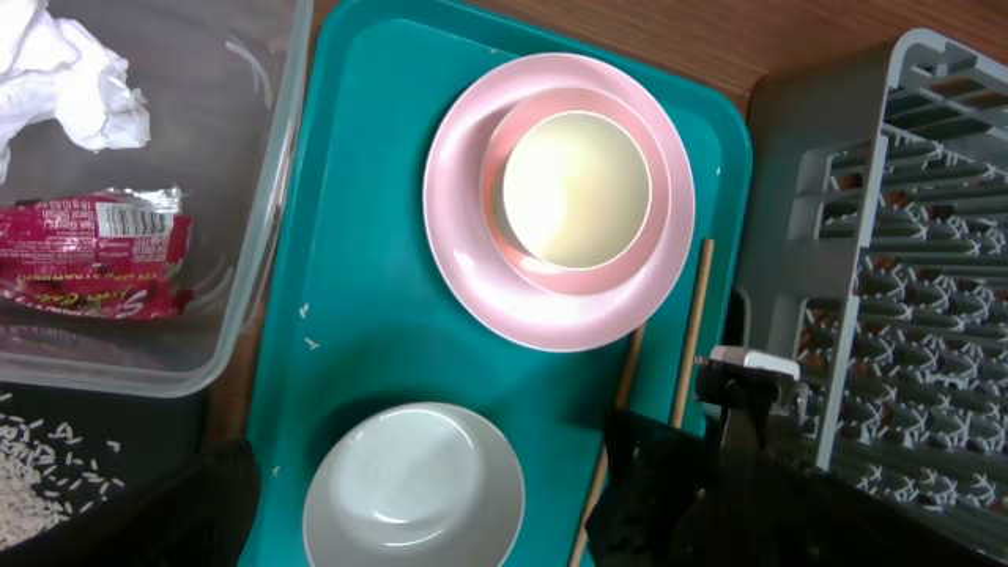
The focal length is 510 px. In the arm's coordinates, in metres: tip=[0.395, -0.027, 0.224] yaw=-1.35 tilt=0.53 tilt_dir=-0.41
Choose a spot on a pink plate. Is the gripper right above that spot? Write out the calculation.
Pink plate: pixel (471, 270)
Going straight down, the gripper lands at: (383, 326)
Gap right in the image ≈ 0.053 m
Gap up in the image ≈ 0.034 m
Image right, in the arm's axes = (cos(yaw), sin(yaw)) = (cos(-1.35), sin(-1.35)) = (0.219, -0.976)
Image up, in the arm's axes = (-sin(yaw), cos(yaw)) = (0.976, 0.219)
Move = gap right · image right + gap up · image up = 0.053 · (0.219, -0.976) + 0.034 · (0.976, 0.219) = (0.045, -0.044) m
New position = tip + move = (0.395, -0.027) + (0.045, -0.044) = (0.440, -0.071) m
Distance to move = √(0.045² + (-0.044)²) = 0.063 m
Lined up (within 0.02 m)? 0.063 ≥ 0.02, so no
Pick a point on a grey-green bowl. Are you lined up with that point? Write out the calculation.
Grey-green bowl: pixel (413, 489)
Going straight down, the gripper lands at: (383, 326)
Gap right in the image ≈ 0.018 m
Gap up in the image ≈ -0.102 m
Image right, in the arm's axes = (cos(yaw), sin(yaw)) = (cos(-1.35), sin(-1.35)) = (0.219, -0.976)
Image up, in the arm's axes = (-sin(yaw), cos(yaw)) = (0.976, 0.219)
Move = gap right · image right + gap up · image up = 0.018 · (0.219, -0.976) + (-0.102) · (0.976, 0.219) = (-0.096, -0.040) m
New position = tip + move = (0.395, -0.027) + (-0.096, -0.040) = (0.299, -0.067) m
Distance to move = √((-0.096)² + (-0.040)²) = 0.104 m
Lined up (within 0.02 m)? 0.104 ≥ 0.02, so no
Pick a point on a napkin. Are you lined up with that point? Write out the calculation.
Napkin: pixel (71, 79)
Going straight down, the gripper lands at: (383, 326)
Gap right in the image ≈ -0.142 m
Gap up in the image ≈ 0.121 m
Image right, in the arm's axes = (cos(yaw), sin(yaw)) = (cos(-1.35), sin(-1.35)) = (0.219, -0.976)
Image up, in the arm's axes = (-sin(yaw), cos(yaw)) = (0.976, 0.219)
Move = gap right · image right + gap up · image up = -0.142 · (0.219, -0.976) + 0.121 · (0.976, 0.219) = (0.087, 0.165) m
New position = tip + move = (0.395, -0.027) + (0.087, 0.165) = (0.482, 0.138) m
Distance to move = √(0.087² + 0.165²) = 0.187 m
Lined up (within 0.02 m)? 0.187 ≥ 0.02, so no
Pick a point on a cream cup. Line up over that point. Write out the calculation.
Cream cup: pixel (575, 188)
Going straight down, the gripper lands at: (383, 326)
Gap right in the image ≈ 0.089 m
Gap up in the image ≈ 0.077 m
Image right, in the arm's axes = (cos(yaw), sin(yaw)) = (cos(-1.35), sin(-1.35)) = (0.219, -0.976)
Image up, in the arm's axes = (-sin(yaw), cos(yaw)) = (0.976, 0.219)
Move = gap right · image right + gap up · image up = 0.089 · (0.219, -0.976) + 0.077 · (0.976, 0.219) = (0.095, -0.070) m
New position = tip + move = (0.395, -0.027) + (0.095, -0.070) = (0.490, -0.097) m
Distance to move = √(0.095² + (-0.070)²) = 0.118 m
Lined up already (within 0.02 m)? 0.118 ≥ 0.02, so no
